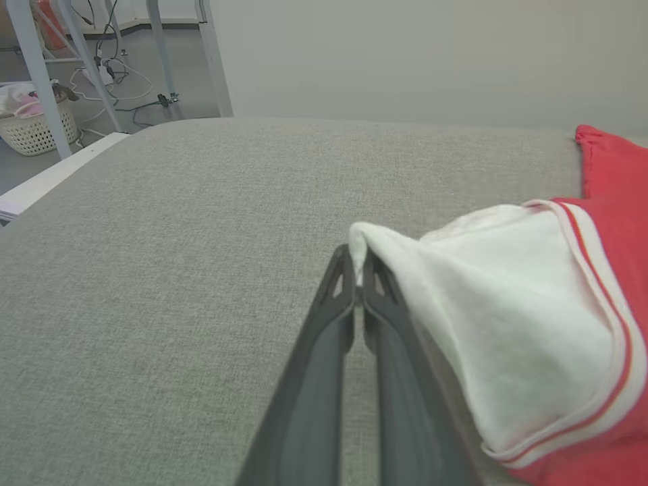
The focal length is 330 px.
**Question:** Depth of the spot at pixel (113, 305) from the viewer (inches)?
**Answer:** 8.2 inches

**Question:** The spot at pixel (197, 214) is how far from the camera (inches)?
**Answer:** 10.4 inches

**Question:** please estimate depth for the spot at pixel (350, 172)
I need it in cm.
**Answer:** 29.6 centimeters

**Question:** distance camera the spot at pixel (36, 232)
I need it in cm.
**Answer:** 27.3 centimeters

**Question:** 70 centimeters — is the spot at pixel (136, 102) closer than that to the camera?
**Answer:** No

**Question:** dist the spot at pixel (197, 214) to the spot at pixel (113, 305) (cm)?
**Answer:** 8.8 centimeters

